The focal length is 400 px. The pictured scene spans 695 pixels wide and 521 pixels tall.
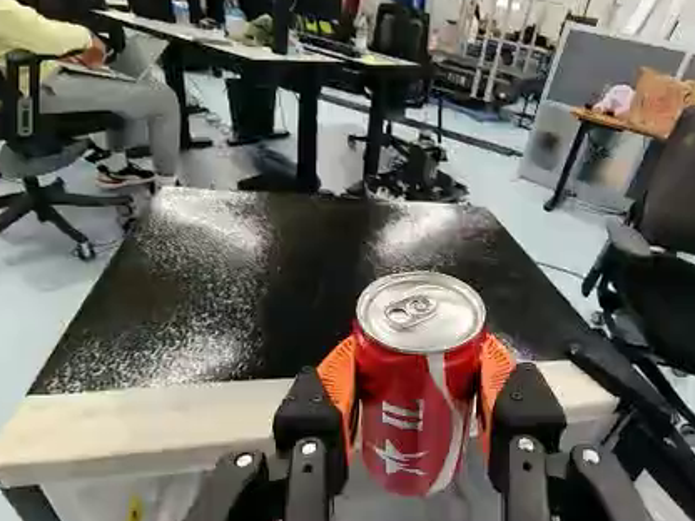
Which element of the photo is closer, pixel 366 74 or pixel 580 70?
pixel 366 74

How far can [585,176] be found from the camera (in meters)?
3.080

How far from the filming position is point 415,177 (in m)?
2.452

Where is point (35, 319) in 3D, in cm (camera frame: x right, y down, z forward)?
(-100.8, 20.0, 148.7)

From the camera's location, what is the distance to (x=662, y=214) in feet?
3.716

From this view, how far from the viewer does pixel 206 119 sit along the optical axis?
3.722m

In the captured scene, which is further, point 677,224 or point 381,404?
point 677,224

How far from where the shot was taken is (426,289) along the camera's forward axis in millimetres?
182

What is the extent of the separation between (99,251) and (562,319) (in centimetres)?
192.6

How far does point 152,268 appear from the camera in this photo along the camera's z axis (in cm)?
40.6

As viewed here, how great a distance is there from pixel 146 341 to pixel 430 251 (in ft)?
1.008

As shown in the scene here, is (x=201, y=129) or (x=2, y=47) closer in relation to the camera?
(x=2, y=47)

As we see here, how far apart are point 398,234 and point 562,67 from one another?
3223 millimetres

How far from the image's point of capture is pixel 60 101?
156.4cm

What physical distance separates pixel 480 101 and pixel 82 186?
500.7 centimetres

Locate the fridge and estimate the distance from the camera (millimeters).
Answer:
(271, 284), 400 millimeters

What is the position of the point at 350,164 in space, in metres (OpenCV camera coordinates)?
(0.039, -0.748, 3.198)

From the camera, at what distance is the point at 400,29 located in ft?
8.429
